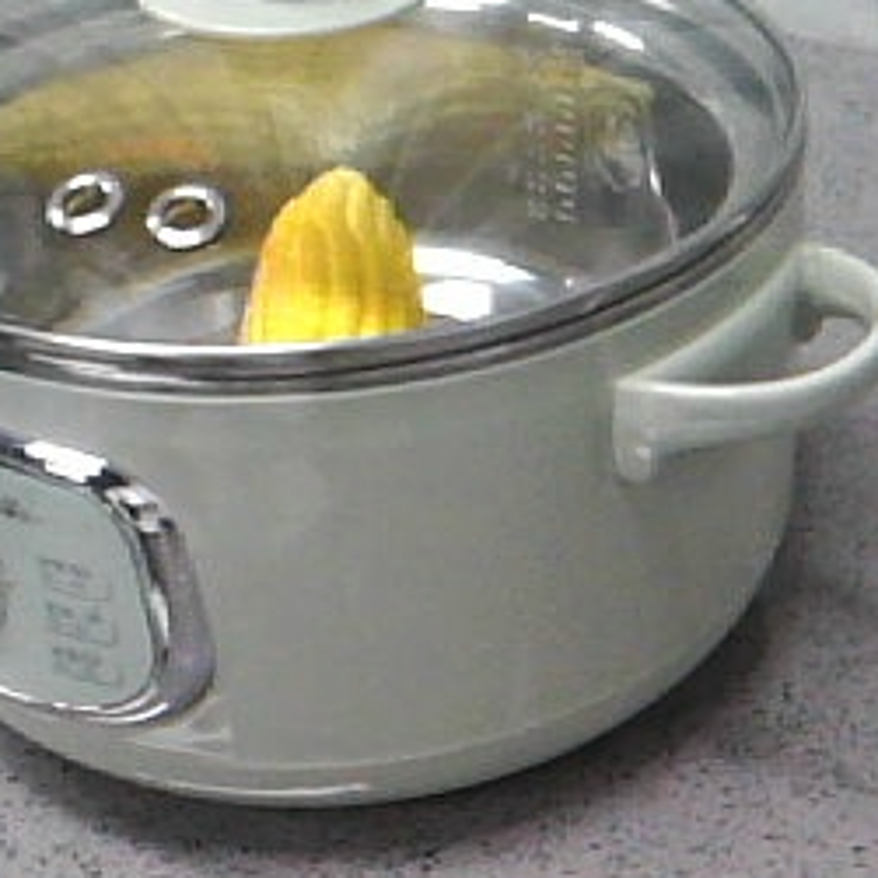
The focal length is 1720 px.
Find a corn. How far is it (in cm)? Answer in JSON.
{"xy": [337, 271], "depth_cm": 42.5}
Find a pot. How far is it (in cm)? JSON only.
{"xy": [288, 543], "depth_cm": 34.7}
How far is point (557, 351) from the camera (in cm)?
33.6
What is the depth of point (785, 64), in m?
0.408
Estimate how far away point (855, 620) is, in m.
0.474
